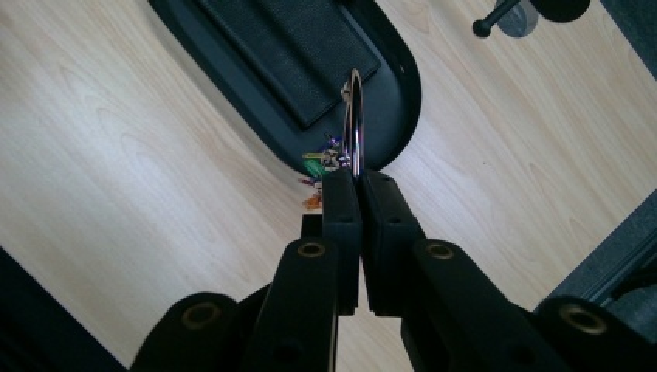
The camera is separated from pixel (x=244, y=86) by three hundred twelve millimetres.
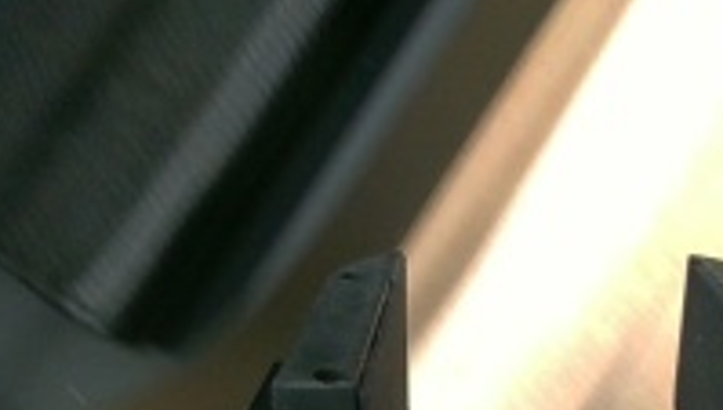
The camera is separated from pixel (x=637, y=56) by one hundred fifty-three millimetres.
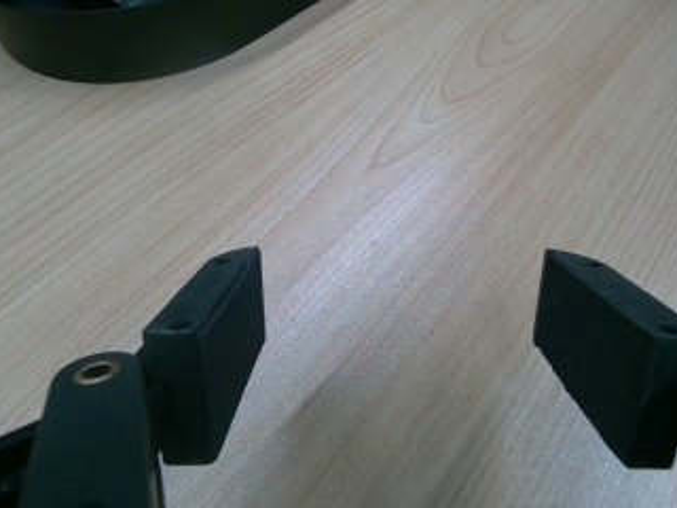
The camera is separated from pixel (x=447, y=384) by one hundred twenty millimetres.
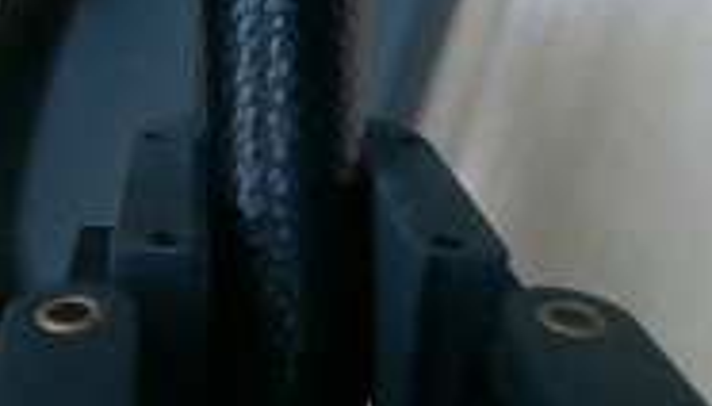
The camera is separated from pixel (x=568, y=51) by two hundred twenty-nine millimetres.
